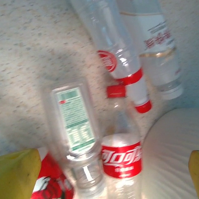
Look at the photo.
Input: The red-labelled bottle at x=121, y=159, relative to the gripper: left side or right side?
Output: Right.
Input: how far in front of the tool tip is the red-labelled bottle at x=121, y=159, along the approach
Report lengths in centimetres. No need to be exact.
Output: Something like 9cm.
